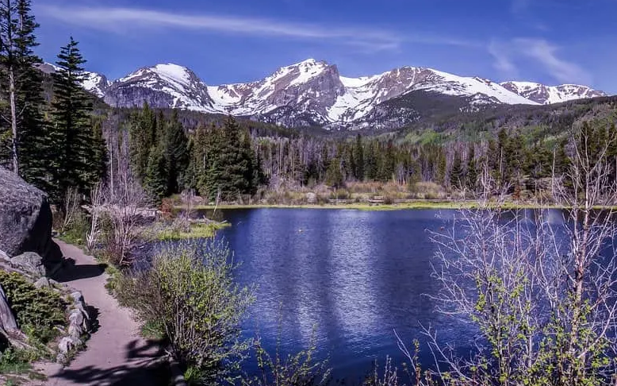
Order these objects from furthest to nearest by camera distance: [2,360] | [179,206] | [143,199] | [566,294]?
[179,206] > [143,199] > [2,360] > [566,294]

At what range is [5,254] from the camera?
14.3m

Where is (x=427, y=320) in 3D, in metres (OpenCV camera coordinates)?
(4.57, 4.89, 19.50)

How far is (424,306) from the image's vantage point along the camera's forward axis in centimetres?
2149

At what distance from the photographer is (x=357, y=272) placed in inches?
1131

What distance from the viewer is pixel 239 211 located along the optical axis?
69.5 meters

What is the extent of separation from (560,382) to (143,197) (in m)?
31.7

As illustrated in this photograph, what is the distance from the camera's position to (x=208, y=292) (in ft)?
37.4

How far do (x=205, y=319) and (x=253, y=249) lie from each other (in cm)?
2507

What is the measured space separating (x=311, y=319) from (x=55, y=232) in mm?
17517

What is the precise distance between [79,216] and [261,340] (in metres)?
18.1

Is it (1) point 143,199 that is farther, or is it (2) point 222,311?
(1) point 143,199

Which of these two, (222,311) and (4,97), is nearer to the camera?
(222,311)

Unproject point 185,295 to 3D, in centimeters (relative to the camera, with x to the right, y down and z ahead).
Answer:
(-279, 230, 1131)

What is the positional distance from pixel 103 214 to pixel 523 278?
90.5ft

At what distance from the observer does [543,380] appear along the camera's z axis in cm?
637

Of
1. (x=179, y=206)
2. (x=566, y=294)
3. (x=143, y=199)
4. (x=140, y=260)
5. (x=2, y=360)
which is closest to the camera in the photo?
(x=566, y=294)

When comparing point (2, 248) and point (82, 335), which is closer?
point (82, 335)

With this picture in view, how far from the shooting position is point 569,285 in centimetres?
799

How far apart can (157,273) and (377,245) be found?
27718 millimetres

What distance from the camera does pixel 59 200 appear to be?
33.6 metres

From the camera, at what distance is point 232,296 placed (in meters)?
12.0

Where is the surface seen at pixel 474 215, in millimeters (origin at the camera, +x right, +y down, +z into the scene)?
(2565, 351, 7882)
